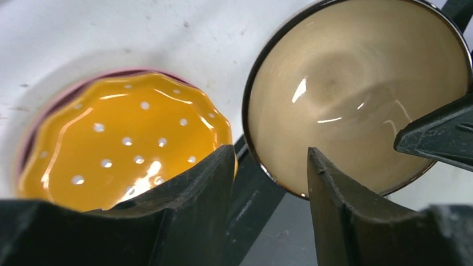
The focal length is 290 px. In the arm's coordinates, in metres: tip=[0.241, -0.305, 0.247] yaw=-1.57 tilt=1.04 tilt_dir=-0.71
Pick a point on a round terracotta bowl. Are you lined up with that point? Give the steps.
Round terracotta bowl: at (363, 65)
Where the gripper would land if lowered straight down: (130, 113)
Error right in the picture: about 0.083 m
Error up in the picture: about 0.045 m
Picture right, in the arm's axes = (cos(yaw), sin(yaw)) = (cos(-1.57), sin(-1.57)) = (0.001, -1.000)
Picture up, in the arm's axes = (-sin(yaw), cos(yaw)) = (1.000, 0.001)
Move = error right * picture right + error up * picture up = 0.083 * (0.001, -1.000) + 0.045 * (1.000, 0.001) = (0.045, -0.083) m
New position = tip + move = (0.241, -0.305) + (0.045, -0.083) = (0.286, -0.388) m
Length of the move = sqrt(0.045^2 + (-0.083)^2) = 0.094 m
Lined up (within 0.02 m)? 0.094 >= 0.02, so no
